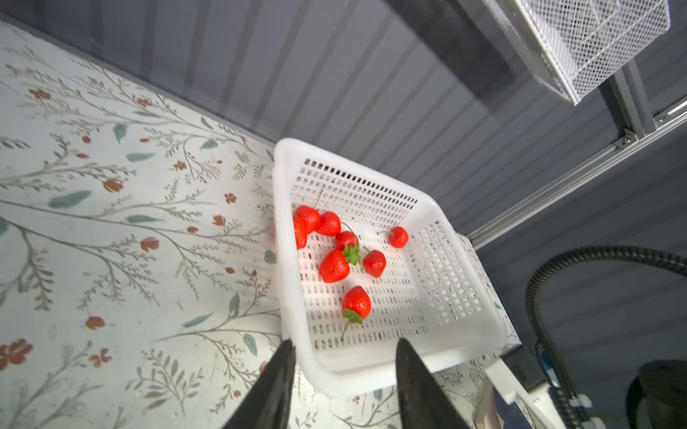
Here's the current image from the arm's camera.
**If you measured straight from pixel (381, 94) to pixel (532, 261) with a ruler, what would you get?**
24.6 in

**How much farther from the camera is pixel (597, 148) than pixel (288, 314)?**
16.7 in

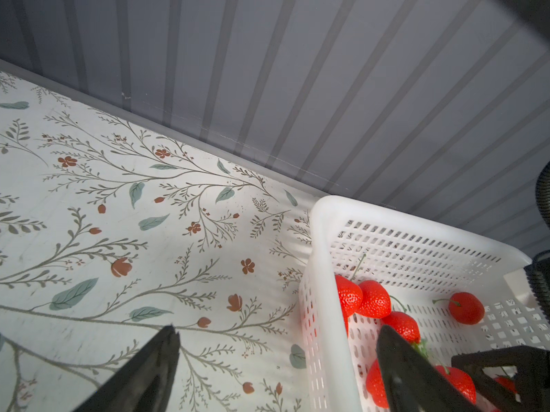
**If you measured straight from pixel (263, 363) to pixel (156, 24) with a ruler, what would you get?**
14.0 in

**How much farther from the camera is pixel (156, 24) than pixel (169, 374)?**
7.0 in

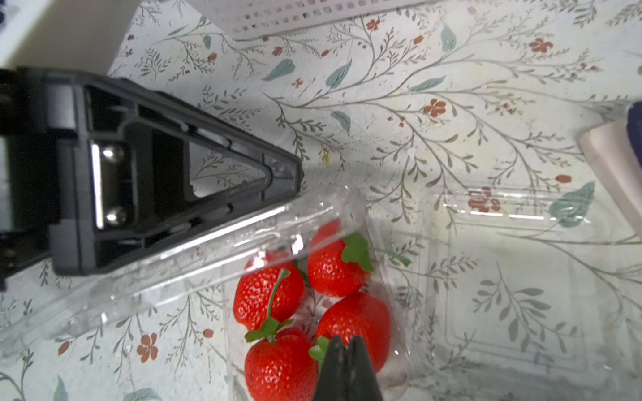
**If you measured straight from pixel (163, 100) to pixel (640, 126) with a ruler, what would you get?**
9.1 in

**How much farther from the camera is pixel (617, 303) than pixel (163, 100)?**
1.3 in

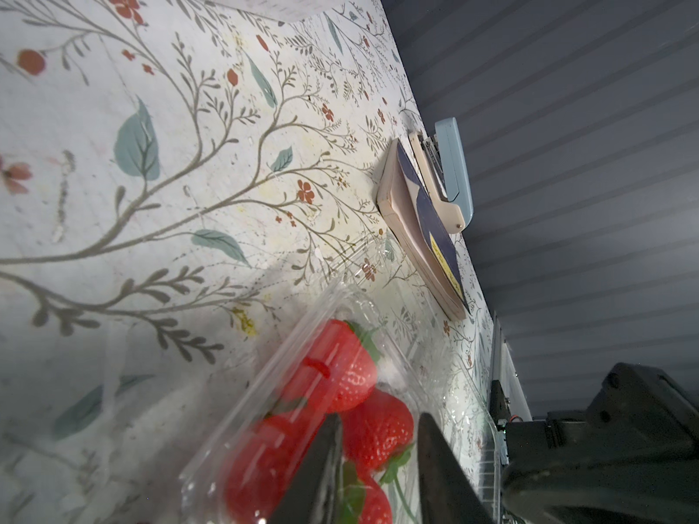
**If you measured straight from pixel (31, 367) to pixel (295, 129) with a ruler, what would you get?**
6.6 in

